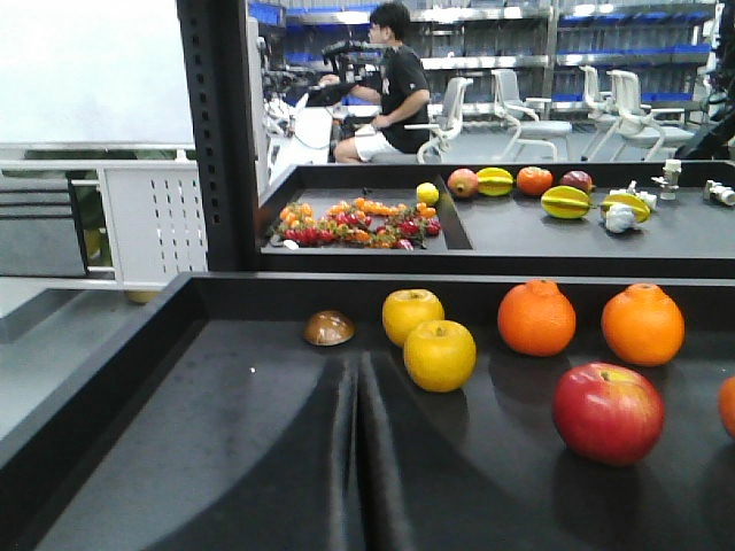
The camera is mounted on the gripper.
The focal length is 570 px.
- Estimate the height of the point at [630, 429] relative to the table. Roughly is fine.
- About 0.06 m.
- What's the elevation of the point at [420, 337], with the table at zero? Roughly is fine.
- About 0.06 m.
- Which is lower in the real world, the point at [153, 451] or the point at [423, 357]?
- The point at [153, 451].
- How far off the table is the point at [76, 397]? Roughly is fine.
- About 0.06 m.
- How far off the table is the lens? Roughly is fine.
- About 0.37 m.
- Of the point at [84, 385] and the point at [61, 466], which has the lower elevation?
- The point at [61, 466].
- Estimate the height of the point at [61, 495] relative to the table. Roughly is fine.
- About 0.00 m.
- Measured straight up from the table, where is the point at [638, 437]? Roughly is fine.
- About 0.05 m.
